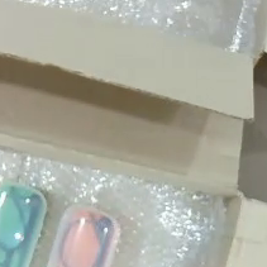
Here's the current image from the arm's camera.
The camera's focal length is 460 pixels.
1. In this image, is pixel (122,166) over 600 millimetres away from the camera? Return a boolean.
False
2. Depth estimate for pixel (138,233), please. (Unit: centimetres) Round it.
47 centimetres.
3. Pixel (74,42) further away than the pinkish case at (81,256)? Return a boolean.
False
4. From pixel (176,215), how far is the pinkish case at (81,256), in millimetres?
109 millimetres.
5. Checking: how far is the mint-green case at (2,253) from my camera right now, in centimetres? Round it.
45 centimetres.
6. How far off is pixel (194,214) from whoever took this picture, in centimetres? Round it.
47 centimetres.
